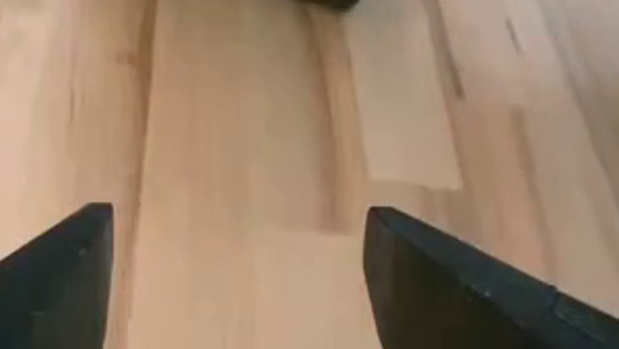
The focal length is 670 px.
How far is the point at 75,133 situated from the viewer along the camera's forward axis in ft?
0.823

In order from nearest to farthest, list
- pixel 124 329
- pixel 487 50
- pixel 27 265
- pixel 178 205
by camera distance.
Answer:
pixel 27 265 → pixel 124 329 → pixel 178 205 → pixel 487 50

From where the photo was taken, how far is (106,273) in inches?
3.78

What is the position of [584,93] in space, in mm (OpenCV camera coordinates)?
(131, -40, 350)

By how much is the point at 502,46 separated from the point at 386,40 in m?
0.062

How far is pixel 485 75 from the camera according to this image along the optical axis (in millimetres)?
337

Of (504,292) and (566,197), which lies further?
(566,197)

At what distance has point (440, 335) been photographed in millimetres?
87

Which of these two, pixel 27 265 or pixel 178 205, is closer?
pixel 27 265

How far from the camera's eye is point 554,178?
1.030ft

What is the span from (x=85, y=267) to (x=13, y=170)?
0.569 ft

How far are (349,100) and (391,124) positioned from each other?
0.021 meters

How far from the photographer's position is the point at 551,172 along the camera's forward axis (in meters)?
0.315

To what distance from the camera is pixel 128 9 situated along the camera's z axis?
29.3cm

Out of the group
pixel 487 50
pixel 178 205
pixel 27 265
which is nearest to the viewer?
pixel 27 265

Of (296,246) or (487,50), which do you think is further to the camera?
(487,50)

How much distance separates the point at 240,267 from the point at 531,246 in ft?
0.397

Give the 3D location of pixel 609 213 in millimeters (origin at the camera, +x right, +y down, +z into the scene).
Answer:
(125, 15, 312)

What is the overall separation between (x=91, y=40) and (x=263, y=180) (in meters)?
0.097

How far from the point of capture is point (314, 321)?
243mm

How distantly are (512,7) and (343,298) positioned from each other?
204 mm

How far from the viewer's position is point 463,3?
1.192 ft

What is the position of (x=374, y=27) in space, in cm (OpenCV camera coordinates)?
(3.0, -7.2, 33.3)
